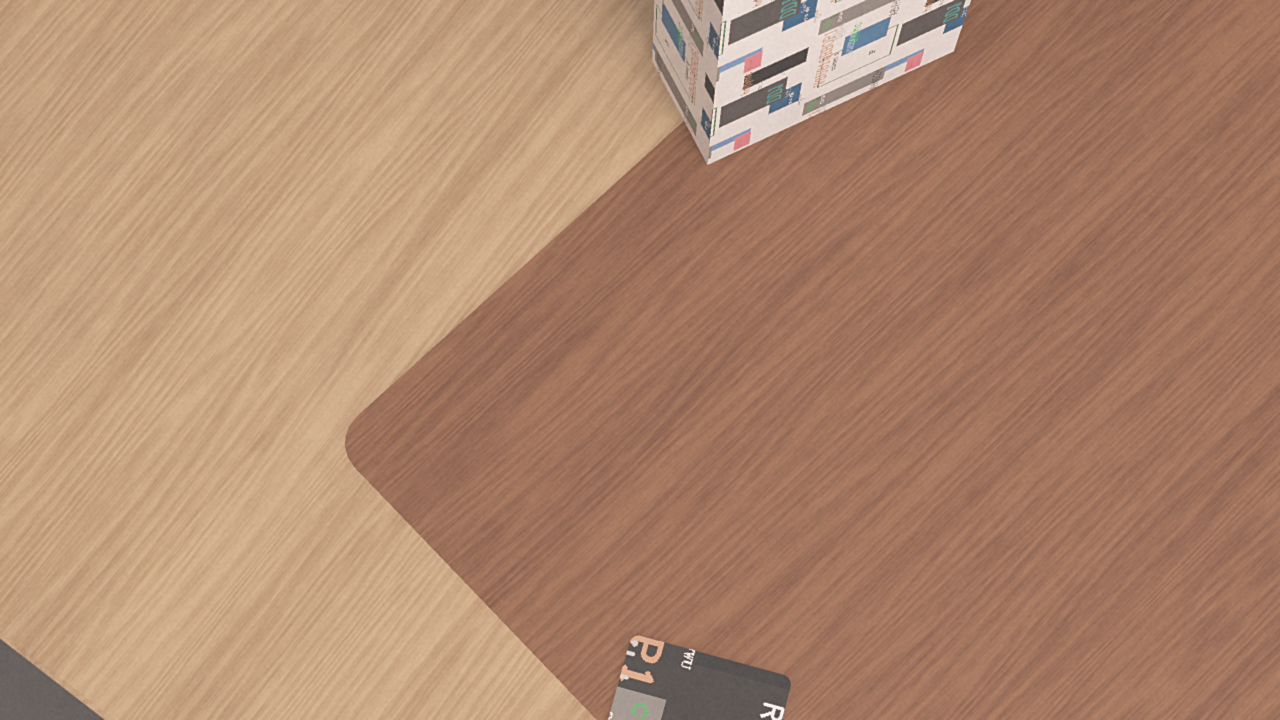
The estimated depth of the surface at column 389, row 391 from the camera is 31in.
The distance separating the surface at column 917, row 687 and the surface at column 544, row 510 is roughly 5in.
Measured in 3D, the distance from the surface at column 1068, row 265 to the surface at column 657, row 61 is 6in.
